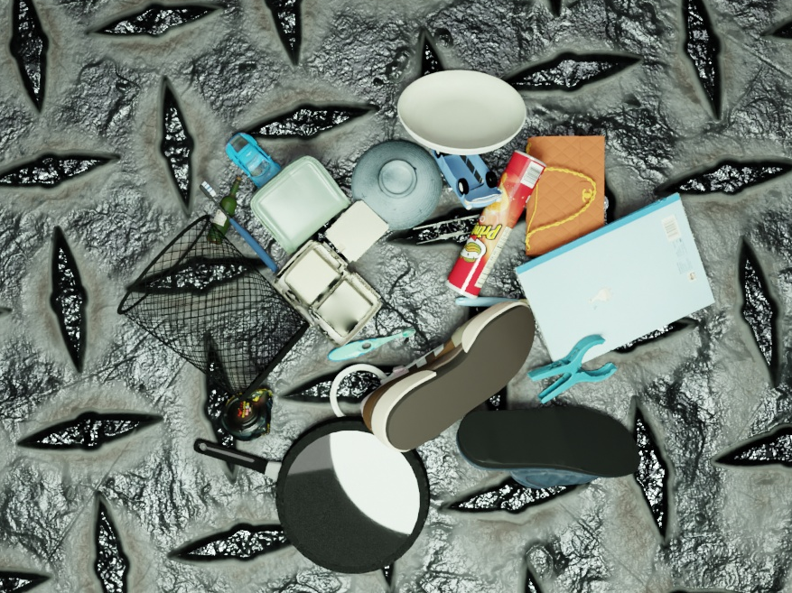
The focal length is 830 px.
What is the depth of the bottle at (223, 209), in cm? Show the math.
Edge pixels: (237, 175), (214, 242)
Actual size across the line of sight ≈ 10.6 cm
Size in pixels = √((237 - 214)² + (242 - 175)²) = 71 px
Depth = focal length × actual size / size in pixels = 830 × 10.6 / 71 = 123.9 cm
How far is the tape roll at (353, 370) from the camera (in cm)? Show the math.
Edge pixels: (332, 411), (381, 370)
Actual size across the line of sight ≈ 9.4 cm
Size in pixels = √((381 - 332)² + (411 - 370)²) = 64 px
Depth = focal length × actual size / size in pixels = 830 × 9.4 / 64 = 121.9 cm
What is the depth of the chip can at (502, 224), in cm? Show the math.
Edge pixels: (532, 156), (459, 294)
Actual size across the line of sight ≈ 22.4 cm
Size in pixels = √((532 - 459)² + (294 - 156)²) = 156 px
Depth = focal length × actual size / size in pixels = 830 × 22.4 / 156 = 119.2 cm
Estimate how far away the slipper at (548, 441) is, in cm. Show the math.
Edge pixels: (460, 451), (635, 441)
Actual size across the line of sight ≈ 24.8 cm
Size in pixels = √((635 - 460)² + (451 - 441)²) = 175 px
Depth = focal length × actual size / size in pixels = 830 × 24.8 / 175 = 117.6 cm
